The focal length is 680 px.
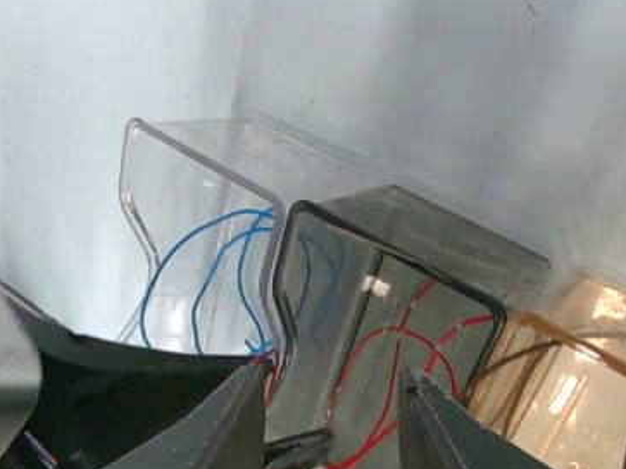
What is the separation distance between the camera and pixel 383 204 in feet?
0.814

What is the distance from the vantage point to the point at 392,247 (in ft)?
0.687

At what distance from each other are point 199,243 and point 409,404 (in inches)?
9.43

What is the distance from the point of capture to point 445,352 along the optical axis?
278 millimetres

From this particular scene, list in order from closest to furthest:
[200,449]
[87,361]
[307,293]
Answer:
[200,449], [87,361], [307,293]

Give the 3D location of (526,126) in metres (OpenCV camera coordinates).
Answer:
(0.076, -0.038, 0.242)

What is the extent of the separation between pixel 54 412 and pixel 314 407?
15.9 centimetres

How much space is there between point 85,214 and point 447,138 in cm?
22.9

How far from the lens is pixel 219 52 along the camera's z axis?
31.4 cm

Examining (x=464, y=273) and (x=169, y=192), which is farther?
(x=169, y=192)

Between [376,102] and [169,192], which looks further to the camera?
[169,192]

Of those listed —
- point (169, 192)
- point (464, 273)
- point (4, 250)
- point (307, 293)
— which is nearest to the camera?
point (464, 273)

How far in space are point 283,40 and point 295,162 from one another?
0.052 meters

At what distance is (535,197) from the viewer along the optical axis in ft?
0.802

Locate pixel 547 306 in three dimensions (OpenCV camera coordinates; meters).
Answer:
(0.071, 0.022, 0.201)

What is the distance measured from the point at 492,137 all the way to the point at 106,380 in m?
0.158

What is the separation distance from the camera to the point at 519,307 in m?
0.192

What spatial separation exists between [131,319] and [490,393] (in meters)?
0.217

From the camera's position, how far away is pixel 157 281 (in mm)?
370

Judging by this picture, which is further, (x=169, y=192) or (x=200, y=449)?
(x=169, y=192)

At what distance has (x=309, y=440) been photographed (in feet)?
0.716

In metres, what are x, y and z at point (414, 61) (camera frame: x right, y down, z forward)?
(0.039, -0.065, 0.261)

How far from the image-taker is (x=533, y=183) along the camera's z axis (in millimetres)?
244
